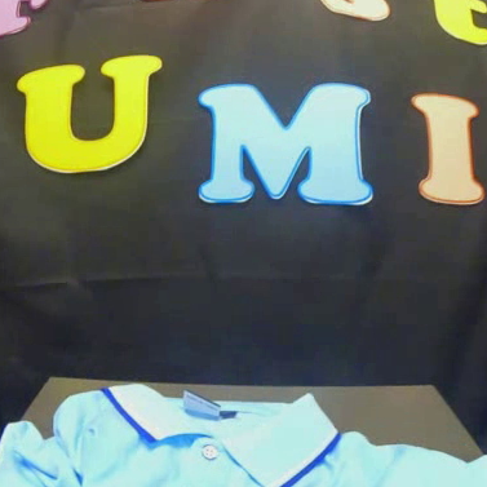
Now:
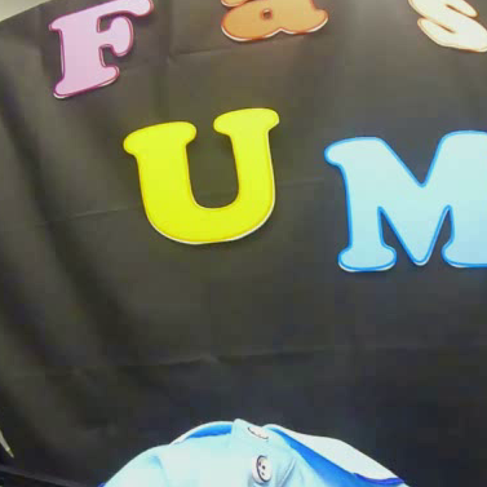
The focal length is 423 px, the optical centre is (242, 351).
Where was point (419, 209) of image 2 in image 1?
[280, 149]
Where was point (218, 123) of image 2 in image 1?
[106, 66]
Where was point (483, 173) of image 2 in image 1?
[347, 120]
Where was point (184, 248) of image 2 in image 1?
[56, 176]
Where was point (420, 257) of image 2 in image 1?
[276, 192]
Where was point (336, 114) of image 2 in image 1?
[218, 63]
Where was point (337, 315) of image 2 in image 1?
[194, 243]
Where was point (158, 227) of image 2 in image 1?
[34, 156]
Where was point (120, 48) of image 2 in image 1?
[37, 2]
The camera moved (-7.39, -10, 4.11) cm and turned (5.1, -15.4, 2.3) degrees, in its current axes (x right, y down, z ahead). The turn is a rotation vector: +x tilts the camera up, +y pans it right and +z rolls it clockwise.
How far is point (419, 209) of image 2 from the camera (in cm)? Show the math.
Match in image 1: (280, 149)
Lens distortion: too large to triangulate
Estimated depth ≈ 73.8 cm
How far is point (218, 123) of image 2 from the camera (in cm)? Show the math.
Match in image 1: (106, 66)
Lens distortion: too large to triangulate
Estimated depth ≈ 76.6 cm
